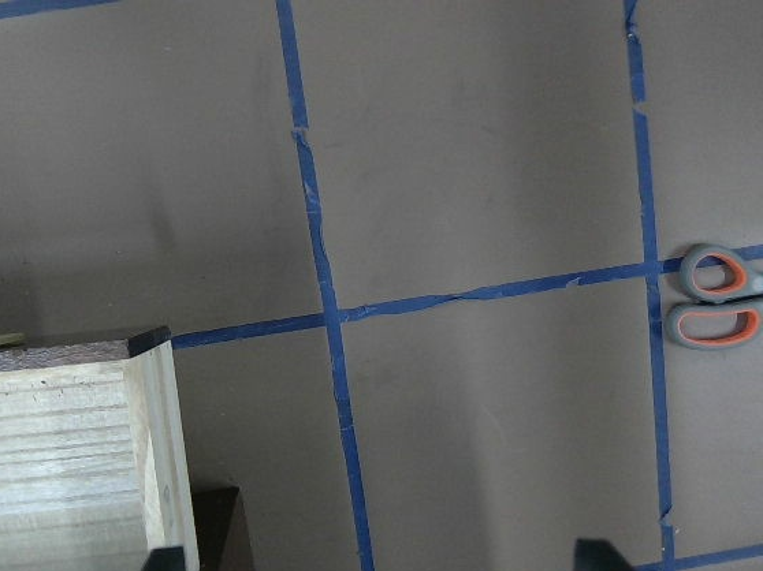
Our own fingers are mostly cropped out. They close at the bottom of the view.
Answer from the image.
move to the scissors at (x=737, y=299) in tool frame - right by 29.4 cm; up by 4.4 cm; forward by 32.2 cm
